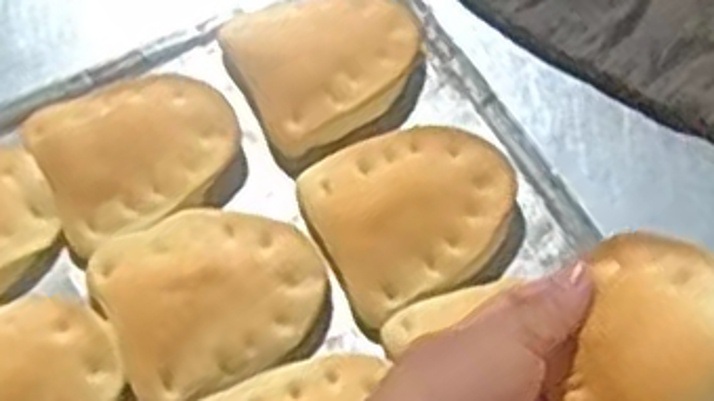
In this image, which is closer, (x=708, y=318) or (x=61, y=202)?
(x=708, y=318)

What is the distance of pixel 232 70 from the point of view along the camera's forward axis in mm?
677

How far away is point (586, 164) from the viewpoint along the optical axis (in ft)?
2.138

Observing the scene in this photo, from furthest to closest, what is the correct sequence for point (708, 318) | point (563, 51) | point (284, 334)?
point (563, 51)
point (284, 334)
point (708, 318)

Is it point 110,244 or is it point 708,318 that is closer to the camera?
point 708,318

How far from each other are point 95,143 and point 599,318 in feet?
0.961

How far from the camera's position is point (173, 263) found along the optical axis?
0.615 meters

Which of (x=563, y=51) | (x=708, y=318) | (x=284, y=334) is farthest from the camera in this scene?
(x=563, y=51)

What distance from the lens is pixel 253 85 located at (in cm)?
66.3

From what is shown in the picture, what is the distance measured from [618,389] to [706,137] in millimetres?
238

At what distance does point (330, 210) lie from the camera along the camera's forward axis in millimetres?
627

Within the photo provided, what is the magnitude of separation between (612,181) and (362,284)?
0.492ft

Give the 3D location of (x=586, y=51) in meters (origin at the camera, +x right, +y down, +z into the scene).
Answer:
(0.132, -0.085, 0.681)

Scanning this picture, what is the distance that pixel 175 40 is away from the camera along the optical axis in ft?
2.295

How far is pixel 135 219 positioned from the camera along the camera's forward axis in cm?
63.1

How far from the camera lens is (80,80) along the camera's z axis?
69.3 centimetres

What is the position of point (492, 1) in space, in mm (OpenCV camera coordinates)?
(79, -117, 701)

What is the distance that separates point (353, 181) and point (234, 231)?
6.5 centimetres

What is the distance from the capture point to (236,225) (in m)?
0.628

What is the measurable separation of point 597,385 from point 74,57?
372 mm

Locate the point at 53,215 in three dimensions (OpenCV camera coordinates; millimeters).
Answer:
(-153, 7, 642)

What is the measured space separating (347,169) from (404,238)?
5.3 centimetres

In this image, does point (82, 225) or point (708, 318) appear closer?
point (708, 318)
